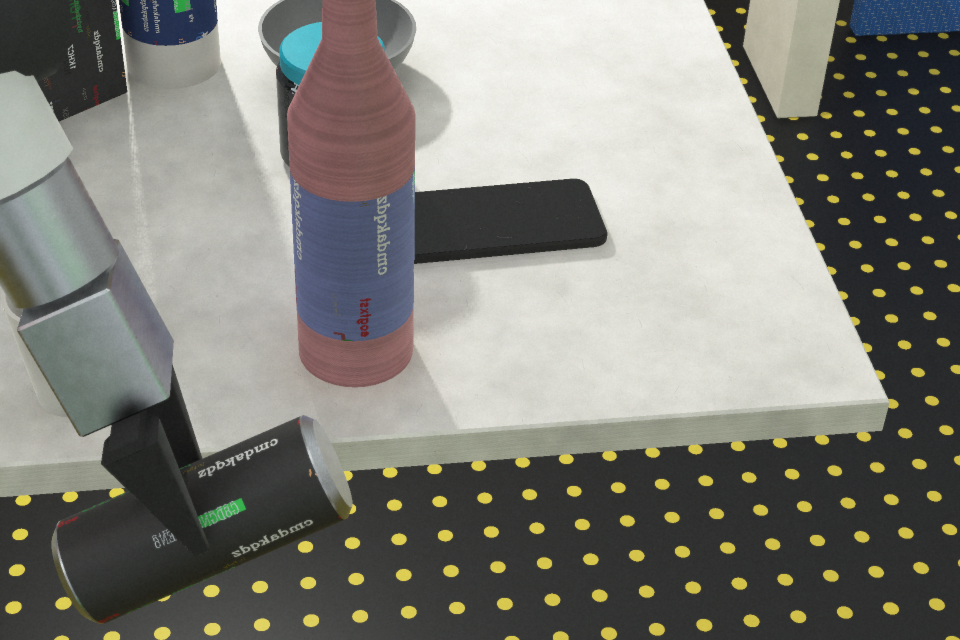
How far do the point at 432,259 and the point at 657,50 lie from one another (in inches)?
13.58

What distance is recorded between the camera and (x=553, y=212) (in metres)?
1.23

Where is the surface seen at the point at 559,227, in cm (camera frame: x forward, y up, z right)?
(121.4, 6.7, 5.7)

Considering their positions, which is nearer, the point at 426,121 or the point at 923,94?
the point at 426,121

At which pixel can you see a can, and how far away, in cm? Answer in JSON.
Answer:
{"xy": [230, 508], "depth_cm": 76.9}

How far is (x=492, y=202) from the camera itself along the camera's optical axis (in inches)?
48.56

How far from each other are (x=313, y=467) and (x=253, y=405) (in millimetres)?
316

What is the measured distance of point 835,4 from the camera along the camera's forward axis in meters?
2.65

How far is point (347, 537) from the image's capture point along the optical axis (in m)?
2.06

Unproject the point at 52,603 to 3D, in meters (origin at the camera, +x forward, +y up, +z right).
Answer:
(1.965, -0.331, -0.499)

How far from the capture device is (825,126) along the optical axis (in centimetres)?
277.0

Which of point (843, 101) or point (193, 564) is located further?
point (843, 101)

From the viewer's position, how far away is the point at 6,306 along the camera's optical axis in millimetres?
1013

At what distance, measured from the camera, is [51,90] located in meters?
1.29

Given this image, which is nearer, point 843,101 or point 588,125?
point 588,125

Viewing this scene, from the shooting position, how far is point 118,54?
131.4 cm

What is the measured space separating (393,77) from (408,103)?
0.02 m

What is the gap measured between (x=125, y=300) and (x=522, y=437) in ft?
1.30
